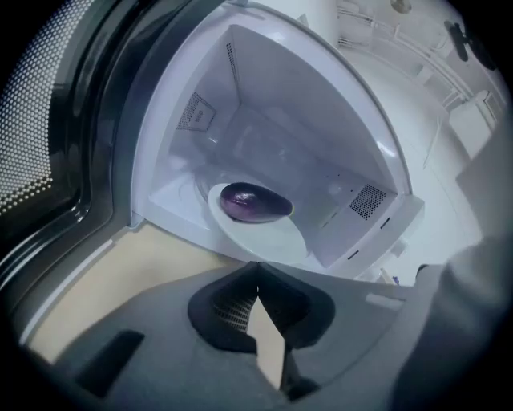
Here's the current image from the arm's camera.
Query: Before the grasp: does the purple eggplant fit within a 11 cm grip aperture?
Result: Yes.
